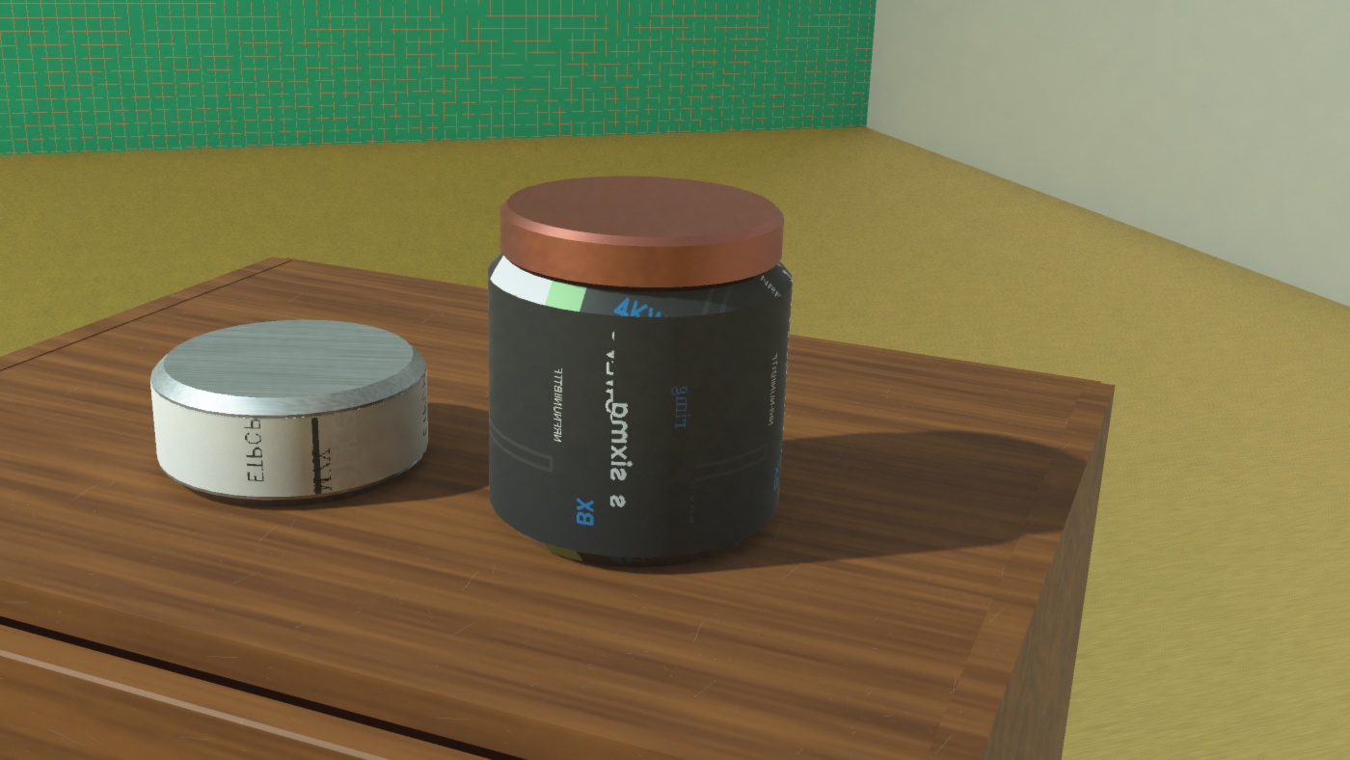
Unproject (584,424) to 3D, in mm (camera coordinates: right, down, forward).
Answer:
(-24, 12, 395)

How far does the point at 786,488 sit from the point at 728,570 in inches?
2.45

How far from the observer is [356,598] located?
1.283 feet

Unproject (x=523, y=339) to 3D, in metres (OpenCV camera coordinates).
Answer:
(-0.041, -0.011, 0.398)

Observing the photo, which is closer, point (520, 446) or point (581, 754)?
point (581, 754)

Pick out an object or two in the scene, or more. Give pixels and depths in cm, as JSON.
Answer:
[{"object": "jar", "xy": [637, 367], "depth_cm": 38.8}]

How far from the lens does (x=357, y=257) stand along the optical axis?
8.204ft

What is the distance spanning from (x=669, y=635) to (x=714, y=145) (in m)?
3.278

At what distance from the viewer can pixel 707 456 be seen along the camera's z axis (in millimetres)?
402

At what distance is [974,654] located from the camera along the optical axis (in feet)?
1.226

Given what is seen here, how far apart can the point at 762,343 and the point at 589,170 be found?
289.6cm

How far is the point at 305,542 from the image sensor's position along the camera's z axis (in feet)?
1.382

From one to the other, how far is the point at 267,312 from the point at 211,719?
292mm

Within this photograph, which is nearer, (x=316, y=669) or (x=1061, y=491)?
(x=316, y=669)

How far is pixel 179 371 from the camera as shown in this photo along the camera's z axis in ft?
1.477

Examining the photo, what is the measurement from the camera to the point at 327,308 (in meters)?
0.635

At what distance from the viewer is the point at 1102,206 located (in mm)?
3007
